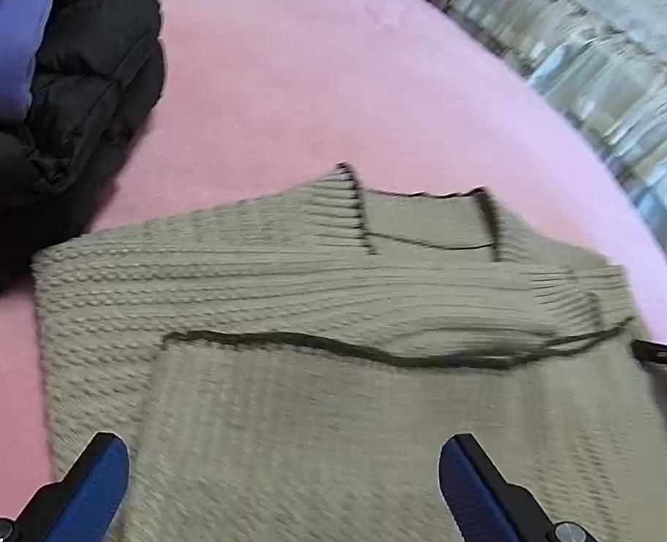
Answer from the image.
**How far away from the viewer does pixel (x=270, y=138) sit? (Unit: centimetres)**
35.7 cm

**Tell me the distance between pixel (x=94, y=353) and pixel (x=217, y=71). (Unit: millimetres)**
329 mm

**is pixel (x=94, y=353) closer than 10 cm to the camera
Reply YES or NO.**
NO

